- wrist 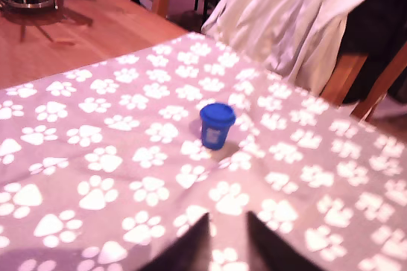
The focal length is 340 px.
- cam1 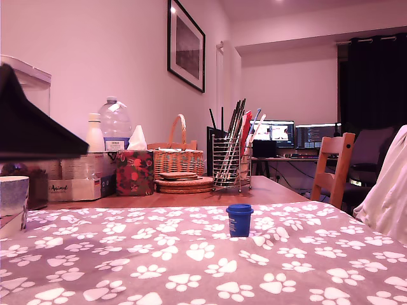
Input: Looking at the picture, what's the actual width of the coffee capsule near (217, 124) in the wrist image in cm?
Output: 2.9 cm
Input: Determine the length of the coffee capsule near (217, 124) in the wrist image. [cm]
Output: 4.8 cm
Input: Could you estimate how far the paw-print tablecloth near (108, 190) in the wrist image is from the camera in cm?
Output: 28.1 cm
